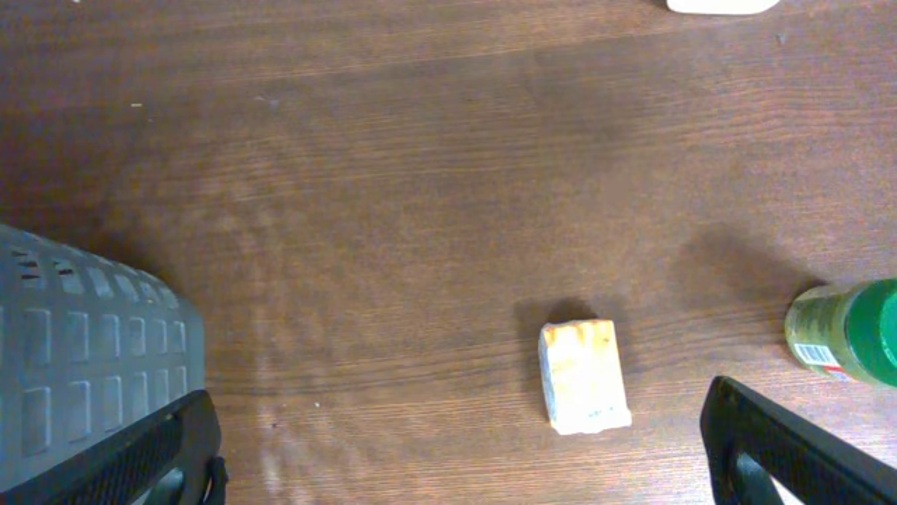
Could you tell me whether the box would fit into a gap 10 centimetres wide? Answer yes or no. Yes
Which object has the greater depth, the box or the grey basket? The box
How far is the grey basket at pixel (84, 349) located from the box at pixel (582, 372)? About 29.4 centimetres
